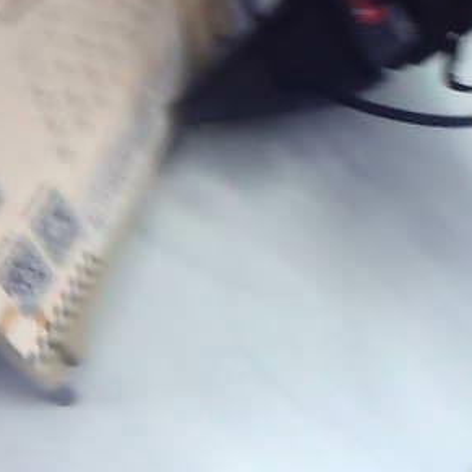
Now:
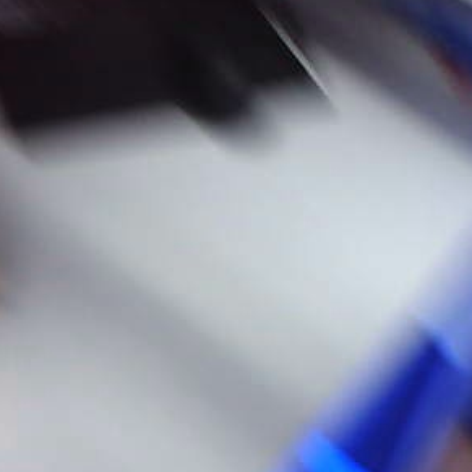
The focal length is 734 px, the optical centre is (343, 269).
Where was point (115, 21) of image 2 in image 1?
out of view
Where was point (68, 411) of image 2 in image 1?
[284, 305]
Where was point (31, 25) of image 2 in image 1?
out of view
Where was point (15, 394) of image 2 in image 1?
[222, 274]
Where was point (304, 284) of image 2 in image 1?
out of view
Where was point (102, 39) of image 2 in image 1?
out of view
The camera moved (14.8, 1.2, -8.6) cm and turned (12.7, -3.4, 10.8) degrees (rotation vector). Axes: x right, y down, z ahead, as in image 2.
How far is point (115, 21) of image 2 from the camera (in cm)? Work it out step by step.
In image 1: out of view, so can't triangulate
Estimated depth: about 61.3 cm
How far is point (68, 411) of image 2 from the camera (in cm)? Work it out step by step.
In image 1: (284, 305)
Lens distortion: small
With the camera's turn undone = (284, 305) rotated by (-12.7, 3.4, -10.8) degrees = (350, 478)
Parallax in x = 350 - 68 = 282 px
Pixels from centre = 350 - 343 = 7 px
Depth = (focal length * move right - pixels from centre * move ahead) / parallax = (734 * 14.8 - 7 * (-8.6)) / 282 = (10863.2 - (-60.2)) / 282 = 10923.4 / 282 = 38.7 cm
